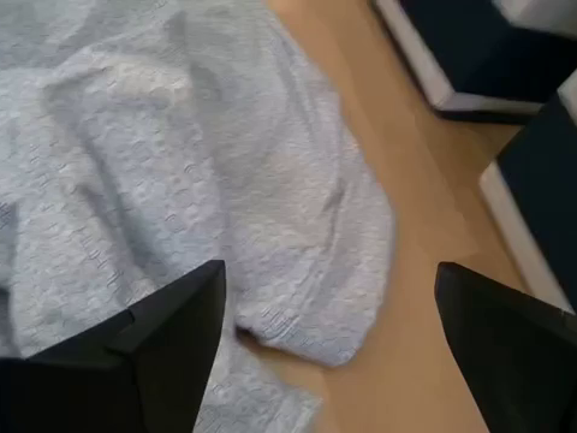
| the garment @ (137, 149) offset from fingertips along pointing direction (mm) | 51 |
| lateral correction for the garment | left |
| EE vertical move in image to aim at the garment | up |
